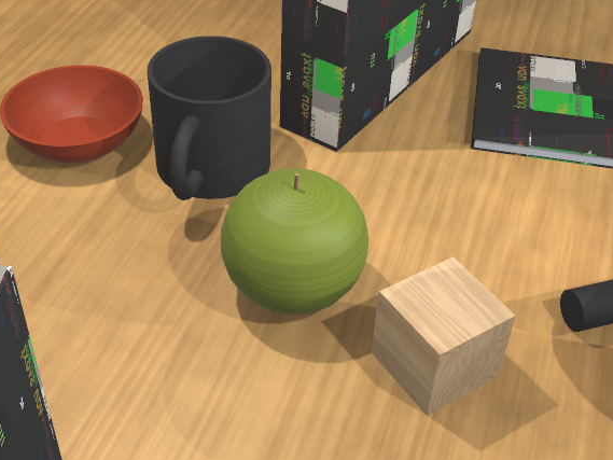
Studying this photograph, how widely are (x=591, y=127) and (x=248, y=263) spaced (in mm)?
307

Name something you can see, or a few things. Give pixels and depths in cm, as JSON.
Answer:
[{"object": "mug", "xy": [210, 126], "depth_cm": 56.2}, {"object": "cube", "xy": [441, 334], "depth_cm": 45.5}, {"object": "bowl", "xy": [72, 112], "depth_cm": 65.7}]

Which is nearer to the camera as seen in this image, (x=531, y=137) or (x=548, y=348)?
(x=548, y=348)

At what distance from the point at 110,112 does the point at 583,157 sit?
338 mm

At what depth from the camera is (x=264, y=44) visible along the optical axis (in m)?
0.746

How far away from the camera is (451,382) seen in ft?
1.550

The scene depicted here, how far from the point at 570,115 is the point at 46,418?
18.13 inches

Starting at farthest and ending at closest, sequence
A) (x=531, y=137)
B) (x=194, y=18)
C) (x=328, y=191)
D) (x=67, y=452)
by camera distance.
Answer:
(x=194, y=18) → (x=531, y=137) → (x=328, y=191) → (x=67, y=452)

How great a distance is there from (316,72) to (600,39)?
0.294 metres

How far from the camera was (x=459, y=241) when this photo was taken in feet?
1.901

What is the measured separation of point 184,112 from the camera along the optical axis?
557 mm

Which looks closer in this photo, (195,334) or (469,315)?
(469,315)

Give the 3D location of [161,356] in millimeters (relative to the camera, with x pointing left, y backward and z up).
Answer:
(81, -503, -70)

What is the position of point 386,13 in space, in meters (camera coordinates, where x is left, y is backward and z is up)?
(-0.054, -0.616, 0.146)

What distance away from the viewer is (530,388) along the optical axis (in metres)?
0.495

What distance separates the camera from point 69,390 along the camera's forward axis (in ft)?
1.585

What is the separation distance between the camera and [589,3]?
815 millimetres

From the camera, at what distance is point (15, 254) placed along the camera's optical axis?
55.7 cm
